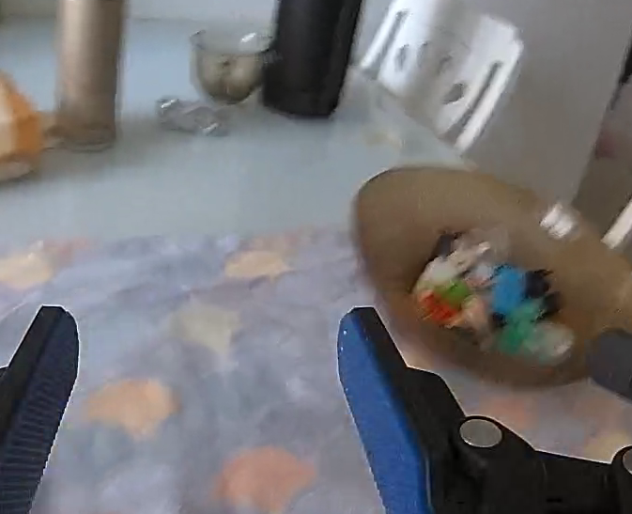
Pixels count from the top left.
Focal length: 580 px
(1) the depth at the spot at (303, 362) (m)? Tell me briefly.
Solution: Relative to the camera, the spot at (303, 362) sits at a depth of 0.406 m.
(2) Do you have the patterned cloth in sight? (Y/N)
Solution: Y
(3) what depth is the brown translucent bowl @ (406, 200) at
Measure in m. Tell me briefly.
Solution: In camera coordinates, the brown translucent bowl @ (406, 200) has a depth of 0.525 m.
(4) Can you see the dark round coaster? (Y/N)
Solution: N
